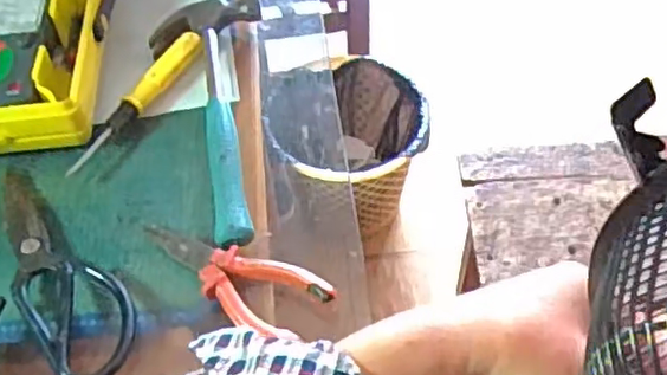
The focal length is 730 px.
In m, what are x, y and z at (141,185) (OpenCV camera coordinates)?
(-0.139, -0.002, 0.519)

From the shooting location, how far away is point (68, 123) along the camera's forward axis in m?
0.491

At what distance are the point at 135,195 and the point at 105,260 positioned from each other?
2.14 inches

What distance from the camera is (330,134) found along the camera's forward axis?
1130 millimetres

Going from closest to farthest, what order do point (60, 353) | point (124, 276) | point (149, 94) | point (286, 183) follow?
point (60, 353), point (124, 276), point (149, 94), point (286, 183)

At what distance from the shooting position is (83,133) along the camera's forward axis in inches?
19.96

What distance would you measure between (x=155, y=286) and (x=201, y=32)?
20.6cm

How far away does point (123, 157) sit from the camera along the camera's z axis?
531mm

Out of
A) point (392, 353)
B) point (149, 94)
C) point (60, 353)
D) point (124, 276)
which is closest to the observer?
point (392, 353)

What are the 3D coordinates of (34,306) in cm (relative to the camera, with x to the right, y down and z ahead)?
(-18.9, 7.6, 45.4)

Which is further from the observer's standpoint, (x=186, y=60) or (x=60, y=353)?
(x=186, y=60)

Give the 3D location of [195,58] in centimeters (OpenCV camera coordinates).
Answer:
(-10.8, -10.1, 56.1)

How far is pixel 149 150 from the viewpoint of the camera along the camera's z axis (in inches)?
21.21

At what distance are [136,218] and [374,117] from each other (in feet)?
2.252

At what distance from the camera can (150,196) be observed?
51.3cm

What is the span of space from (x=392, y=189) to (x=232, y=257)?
0.670m

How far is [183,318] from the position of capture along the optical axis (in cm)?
46.9

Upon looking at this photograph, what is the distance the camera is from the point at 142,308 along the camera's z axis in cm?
47.1

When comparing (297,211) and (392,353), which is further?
(297,211)

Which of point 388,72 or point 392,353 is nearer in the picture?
point 392,353

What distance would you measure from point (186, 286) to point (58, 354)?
3.50 inches

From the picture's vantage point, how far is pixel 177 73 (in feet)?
1.806

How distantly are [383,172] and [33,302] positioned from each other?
0.641 meters
